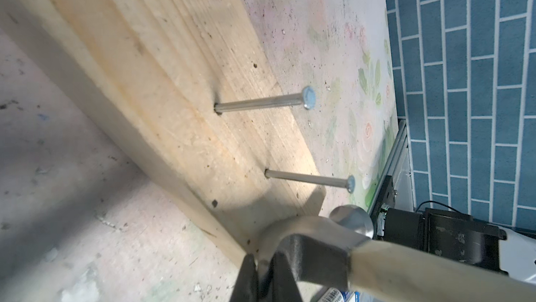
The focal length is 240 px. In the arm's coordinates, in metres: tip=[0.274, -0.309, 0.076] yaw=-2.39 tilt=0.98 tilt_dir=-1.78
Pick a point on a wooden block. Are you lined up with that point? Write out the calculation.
Wooden block: pixel (146, 49)
Where the gripper would land if lowered straight down: (209, 233)
Error right in the picture ≈ -0.035 m
Error up in the picture ≈ 0.072 m
Picture right, in the arm's axes = (cos(yaw), sin(yaw)) = (cos(-2.39), sin(-2.39)) = (-0.731, -0.683)
Picture up, in the arm's axes = (-sin(yaw), cos(yaw)) = (0.683, -0.731)
Move = error right × picture right + error up × picture up = -0.035 × (-0.731, -0.683) + 0.072 × (0.683, -0.731) = (0.075, -0.029) m
Target = tip + move = (0.274, -0.309) + (0.075, -0.029) = (0.349, -0.338) m
Distance to move = √(0.075² + (-0.029)²) = 0.080 m
Lined up (within 0.02 m)? 0.080 ≥ 0.02, so no
